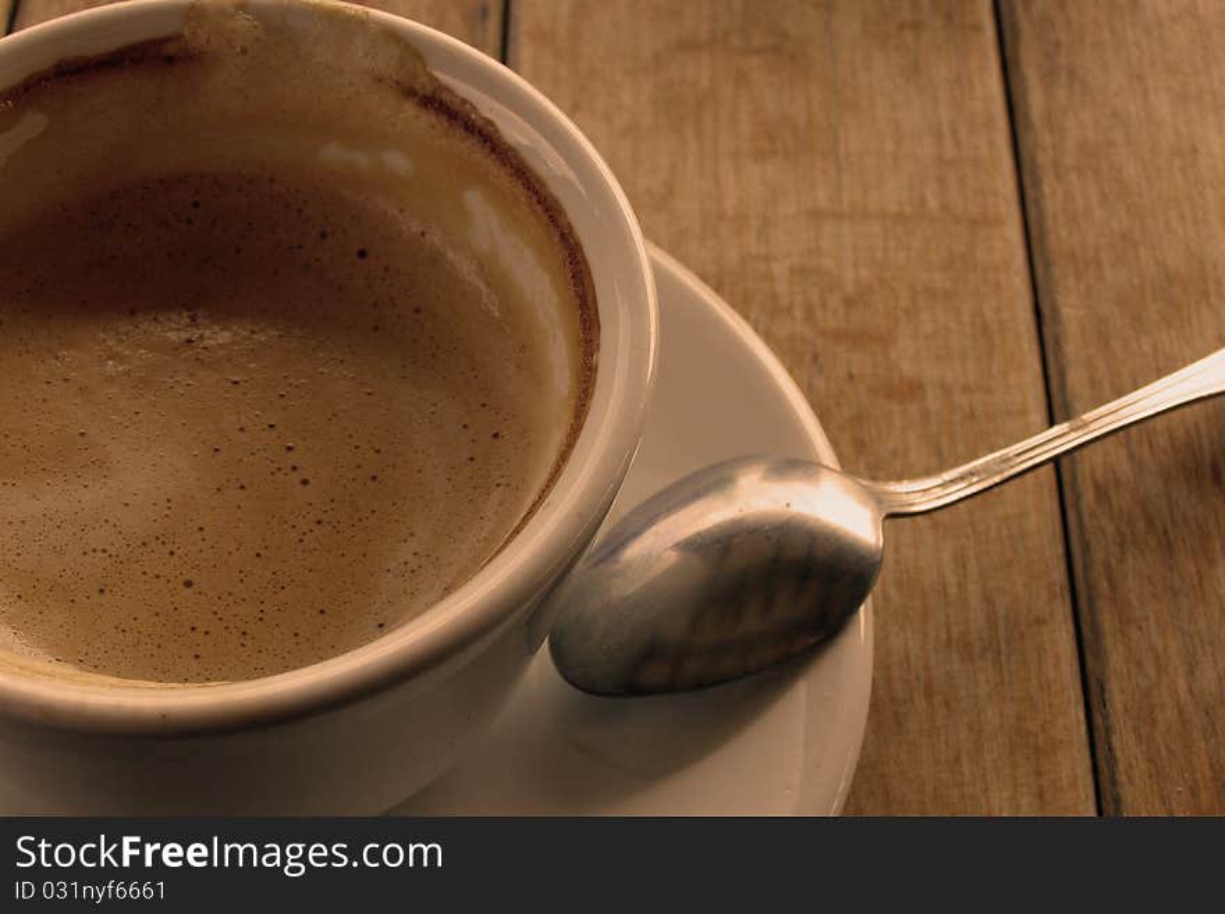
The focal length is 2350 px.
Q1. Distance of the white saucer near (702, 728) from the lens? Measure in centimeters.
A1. About 32.0 cm

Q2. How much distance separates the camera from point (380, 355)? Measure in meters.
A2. About 0.351 m

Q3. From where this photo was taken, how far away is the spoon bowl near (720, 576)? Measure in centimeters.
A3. About 32.0 cm

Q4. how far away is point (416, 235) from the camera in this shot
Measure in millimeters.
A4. About 350 mm

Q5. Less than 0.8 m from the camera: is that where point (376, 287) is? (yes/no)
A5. Yes

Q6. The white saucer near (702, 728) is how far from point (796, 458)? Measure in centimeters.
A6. About 4.3 cm

